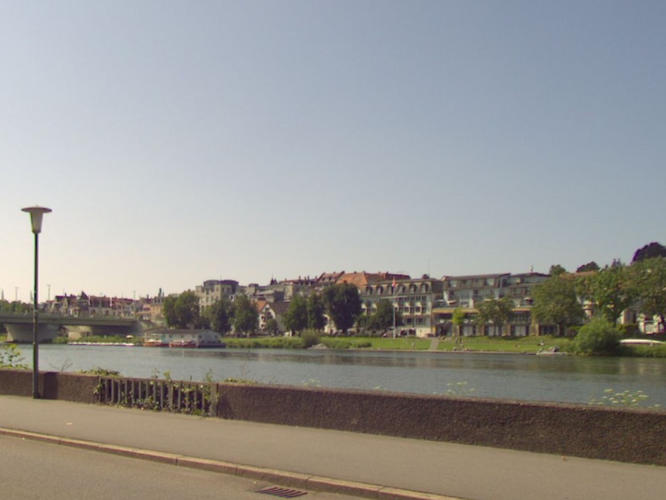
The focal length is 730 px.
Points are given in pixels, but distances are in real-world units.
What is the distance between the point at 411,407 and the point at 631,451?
8.53ft

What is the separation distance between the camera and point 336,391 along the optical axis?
10.6 m

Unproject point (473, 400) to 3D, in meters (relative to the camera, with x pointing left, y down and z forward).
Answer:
(-1.74, 1.86, 9.65)

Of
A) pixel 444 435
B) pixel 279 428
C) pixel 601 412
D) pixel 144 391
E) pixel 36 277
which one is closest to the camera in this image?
pixel 601 412

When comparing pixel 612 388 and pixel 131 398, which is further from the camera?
pixel 131 398

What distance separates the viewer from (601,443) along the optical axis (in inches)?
348

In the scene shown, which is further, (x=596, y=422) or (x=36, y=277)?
(x=36, y=277)

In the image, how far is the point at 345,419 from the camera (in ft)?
34.5

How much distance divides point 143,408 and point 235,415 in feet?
7.10

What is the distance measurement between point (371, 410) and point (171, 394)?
12.7 ft

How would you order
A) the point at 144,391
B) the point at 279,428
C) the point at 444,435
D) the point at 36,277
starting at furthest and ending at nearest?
the point at 36,277
the point at 144,391
the point at 279,428
the point at 444,435

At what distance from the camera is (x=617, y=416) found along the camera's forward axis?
8.79 m

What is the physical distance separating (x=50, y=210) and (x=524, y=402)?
33.3 ft

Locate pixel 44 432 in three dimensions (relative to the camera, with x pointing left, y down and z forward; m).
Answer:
(4.11, 2.54, 9.84)

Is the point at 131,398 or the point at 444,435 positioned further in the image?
the point at 131,398

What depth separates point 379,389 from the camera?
10902 millimetres

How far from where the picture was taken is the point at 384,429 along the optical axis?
33.3 feet

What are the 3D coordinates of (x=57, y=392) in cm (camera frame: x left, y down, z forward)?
(552, 276, 1392)

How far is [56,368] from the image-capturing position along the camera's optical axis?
16.8 metres

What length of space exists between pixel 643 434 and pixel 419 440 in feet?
8.33

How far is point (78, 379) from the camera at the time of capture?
537 inches

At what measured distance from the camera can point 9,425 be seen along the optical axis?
10497 mm

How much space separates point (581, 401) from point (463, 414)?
1348 millimetres
